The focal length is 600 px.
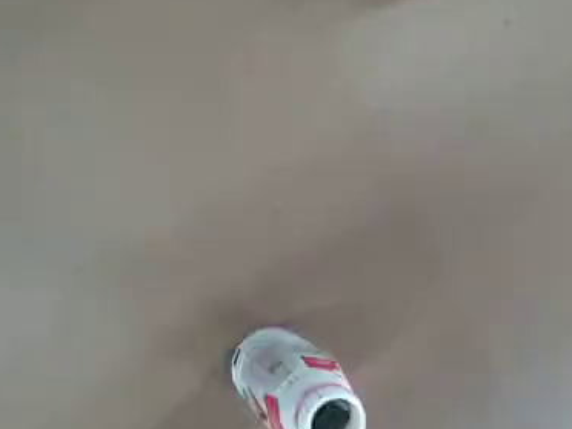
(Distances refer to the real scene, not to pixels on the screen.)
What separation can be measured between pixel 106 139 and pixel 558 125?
1.417ft

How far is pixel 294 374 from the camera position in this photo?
0.367 meters

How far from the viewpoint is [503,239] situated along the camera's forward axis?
57.4 centimetres

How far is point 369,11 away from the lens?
0.558 metres

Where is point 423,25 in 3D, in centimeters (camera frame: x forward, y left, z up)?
(56.9, -13.0, 17.7)

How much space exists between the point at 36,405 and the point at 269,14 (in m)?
0.370

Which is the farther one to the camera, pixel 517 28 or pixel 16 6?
pixel 517 28

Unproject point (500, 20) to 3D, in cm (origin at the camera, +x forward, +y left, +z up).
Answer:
(58.9, -21.2, 19.1)

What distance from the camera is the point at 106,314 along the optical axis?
490mm

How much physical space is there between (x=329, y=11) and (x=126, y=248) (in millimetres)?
270

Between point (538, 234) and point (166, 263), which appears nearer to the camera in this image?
point (166, 263)

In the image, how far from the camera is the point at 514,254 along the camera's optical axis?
575 millimetres

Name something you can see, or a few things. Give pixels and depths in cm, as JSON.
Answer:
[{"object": "bottle", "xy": [299, 392], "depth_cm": 34.7}]

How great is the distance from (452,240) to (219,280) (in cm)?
22.4

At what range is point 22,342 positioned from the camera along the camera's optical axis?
0.476 meters

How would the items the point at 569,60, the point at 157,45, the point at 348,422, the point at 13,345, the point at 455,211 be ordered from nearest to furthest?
the point at 348,422, the point at 13,345, the point at 157,45, the point at 455,211, the point at 569,60

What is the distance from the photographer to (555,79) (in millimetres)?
599

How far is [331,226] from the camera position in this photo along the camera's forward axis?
53.6 centimetres
